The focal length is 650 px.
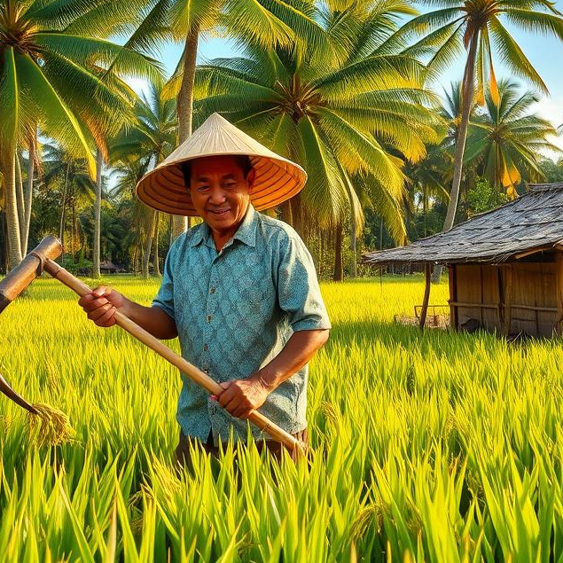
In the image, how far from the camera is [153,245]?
37309 millimetres

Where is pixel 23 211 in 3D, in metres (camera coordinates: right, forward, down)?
(-9.29, 23.67, -2.57)

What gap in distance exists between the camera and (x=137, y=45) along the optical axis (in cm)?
1201

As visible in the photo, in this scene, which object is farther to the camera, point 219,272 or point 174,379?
point 174,379

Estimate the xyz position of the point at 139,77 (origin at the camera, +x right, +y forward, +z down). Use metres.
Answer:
(-2.83, 12.71, -4.08)

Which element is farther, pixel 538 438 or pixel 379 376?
pixel 379 376

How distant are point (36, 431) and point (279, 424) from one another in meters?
0.71

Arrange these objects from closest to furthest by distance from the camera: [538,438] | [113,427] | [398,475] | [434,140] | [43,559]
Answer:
[43,559] → [398,475] → [538,438] → [113,427] → [434,140]

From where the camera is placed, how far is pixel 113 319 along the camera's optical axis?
176cm

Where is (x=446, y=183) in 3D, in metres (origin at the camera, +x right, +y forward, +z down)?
(7.71, 29.51, -4.56)

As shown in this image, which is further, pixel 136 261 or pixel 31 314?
pixel 136 261

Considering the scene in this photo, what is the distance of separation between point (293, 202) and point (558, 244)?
9.93 metres

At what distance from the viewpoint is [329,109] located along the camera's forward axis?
50.4 ft

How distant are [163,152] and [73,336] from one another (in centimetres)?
1776

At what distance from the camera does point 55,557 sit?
141 centimetres

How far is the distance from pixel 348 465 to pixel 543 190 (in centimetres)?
960

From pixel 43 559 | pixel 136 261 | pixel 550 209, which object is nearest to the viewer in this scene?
pixel 43 559

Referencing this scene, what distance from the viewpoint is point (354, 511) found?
1559 millimetres

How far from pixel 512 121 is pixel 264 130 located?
15181mm

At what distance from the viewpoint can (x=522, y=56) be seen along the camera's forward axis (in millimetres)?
15158

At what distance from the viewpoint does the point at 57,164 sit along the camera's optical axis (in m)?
33.6

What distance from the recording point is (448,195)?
91.8 feet

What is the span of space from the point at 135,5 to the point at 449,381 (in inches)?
377
